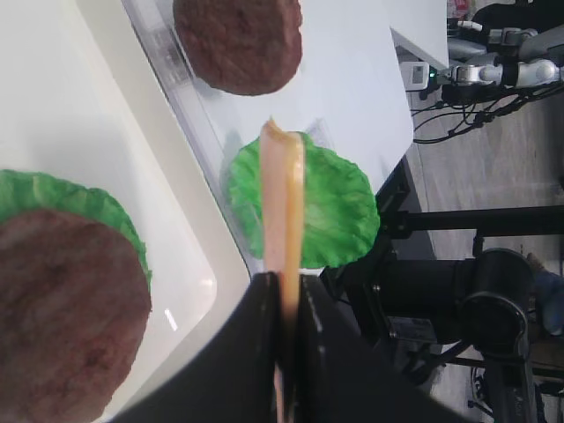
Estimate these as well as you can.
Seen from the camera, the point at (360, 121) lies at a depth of 52 cm.
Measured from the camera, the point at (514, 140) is 401 cm away.
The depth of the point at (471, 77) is 118 cm.
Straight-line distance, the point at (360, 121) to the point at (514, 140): 407 cm.
